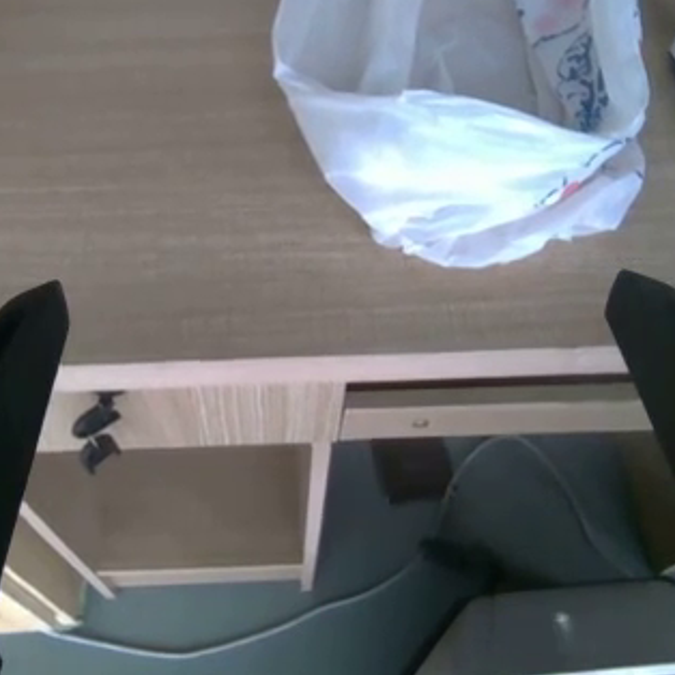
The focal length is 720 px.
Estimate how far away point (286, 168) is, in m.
0.460
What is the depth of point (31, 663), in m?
0.963
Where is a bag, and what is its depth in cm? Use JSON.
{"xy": [463, 72], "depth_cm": 50.3}
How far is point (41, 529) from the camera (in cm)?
73.6
